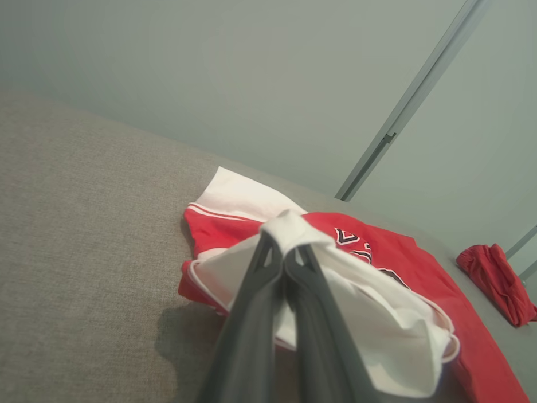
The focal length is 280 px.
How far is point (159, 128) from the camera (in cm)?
66.5
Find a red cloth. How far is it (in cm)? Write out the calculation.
Location: (500, 282)
Edge pixels: (488, 297), (514, 273)
Size in the image = √((514 − 488)² + (297 − 273)²) = 35 px
Real size ≈ 6.0 cm
Distance from the camera = focal length × real size ÷ size in the image = 280 × 6.0 ÷ 35 = 48.0 cm
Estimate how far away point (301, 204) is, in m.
0.40
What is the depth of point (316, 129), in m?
0.76
